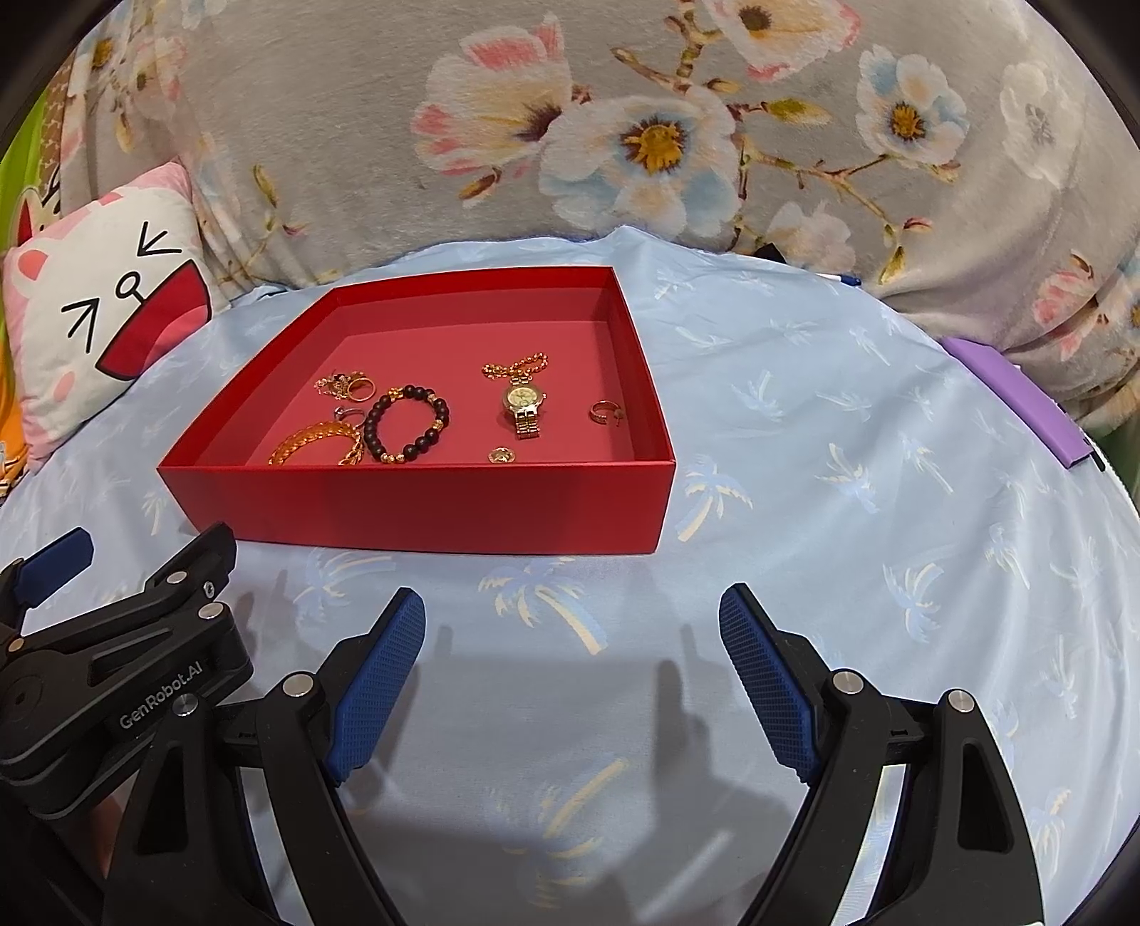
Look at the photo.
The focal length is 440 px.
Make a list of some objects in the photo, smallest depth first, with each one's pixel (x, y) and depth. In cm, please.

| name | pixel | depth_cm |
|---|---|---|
| red box | [598, 477] | 15.0 |
| dark beaded bracelet | [421, 445] | 22.5 |
| gold ring | [312, 433] | 23.5 |
| gold wristwatch | [522, 401] | 23.7 |
| gold ring | [605, 412] | 25.4 |
| gold ring | [339, 385] | 27.7 |
| gold chain bracelet | [521, 372] | 28.5 |

